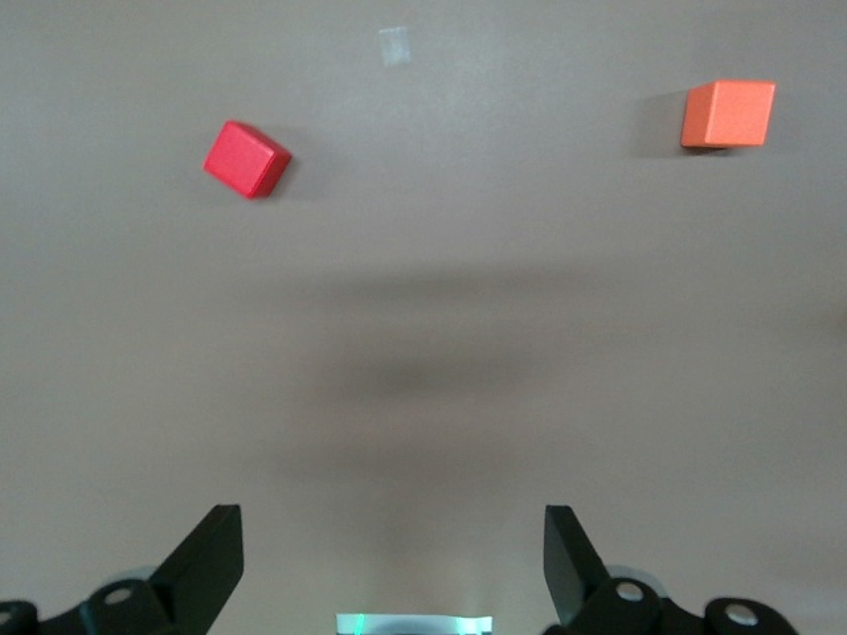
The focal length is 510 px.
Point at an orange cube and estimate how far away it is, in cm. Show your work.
Position in the image: (727, 114)
Edge pixels: (727, 80), (727, 147)
Apparent size = 147 - 80 = 67 px
True size ≈ 5.3 cm
Distance = focal length × true size / apparent size = 510 × 5.3 / 67 = 40.3 cm
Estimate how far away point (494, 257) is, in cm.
49.9
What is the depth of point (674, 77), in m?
0.45
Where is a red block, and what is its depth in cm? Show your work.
Position in the image: (248, 159)
Edge pixels: (215, 141), (278, 180)
Apparent size = √((278 - 215)² + (180 - 141)²) = 74 px
True size ≈ 6.0 cm
Distance = focal length × true size / apparent size = 510 × 6.0 / 74 = 41.4 cm
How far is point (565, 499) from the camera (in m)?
0.57
